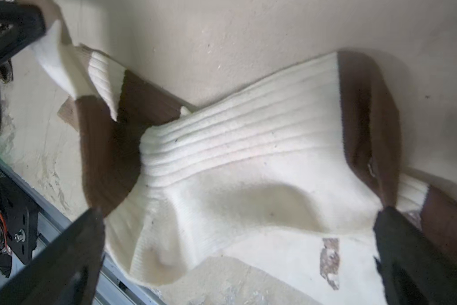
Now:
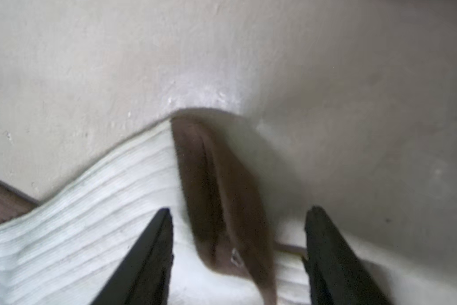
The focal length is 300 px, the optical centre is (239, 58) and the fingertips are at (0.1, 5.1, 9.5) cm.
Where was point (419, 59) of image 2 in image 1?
out of view
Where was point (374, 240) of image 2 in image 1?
[416, 115]
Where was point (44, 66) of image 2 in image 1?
out of view
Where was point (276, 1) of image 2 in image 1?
out of view
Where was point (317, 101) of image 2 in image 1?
[377, 6]
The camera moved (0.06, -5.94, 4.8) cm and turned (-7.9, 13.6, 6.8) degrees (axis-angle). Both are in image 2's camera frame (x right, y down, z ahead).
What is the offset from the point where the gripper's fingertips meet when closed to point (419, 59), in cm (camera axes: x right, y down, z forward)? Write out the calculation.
In image 1: out of view, so can't triangulate
Estimated depth ≈ 8.2 cm
Right of the camera = (x - centre x) * depth / focal length = (419 - 239) * 8.2 / 300 = 4.9 cm
Down from the camera = (y - centre y) * depth / focal length = (59 - 58) * 8.2 / 300 = 0.0 cm
From the fingertips = (right, down, depth) - fingertips = (4.9, 0.0, 8.2) - (0.1, 5.1, 9.5) = (4.8, -5.1, -1.3) cm
Would closing now pinch that exact spot? no
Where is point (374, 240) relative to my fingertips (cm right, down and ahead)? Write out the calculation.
In image 1: (416, 115)
Lens distortion: small
Without the rotation = (416, 115) rotated by (7.9, -13.6, -6.8) degrees = (331, 54)
Parallax in y = 54 - 240 = -186 px
Pixels from centre = 54 - 58 = -4 px
Depth = (focal length * move down - pixels from centre * move ahead) / parallax = (300 * (-5.94) - (-4) * 4.8) / (-186) = (-1782 - (-19.2)) / (-186) = -1762.8 / (-186) = 9.5 cm
Right of the camera ≈ 4.3 cm
Down from the camera ≈ 5.3 cm
From the fingertips = (right, down, depth) - fingertips = (4.3, 5.3, 9.5) - (0.1, 5.1, 9.5) = (4.2, 0.2, 0.0) cm
Would closing now pinch that exact spot? maybe
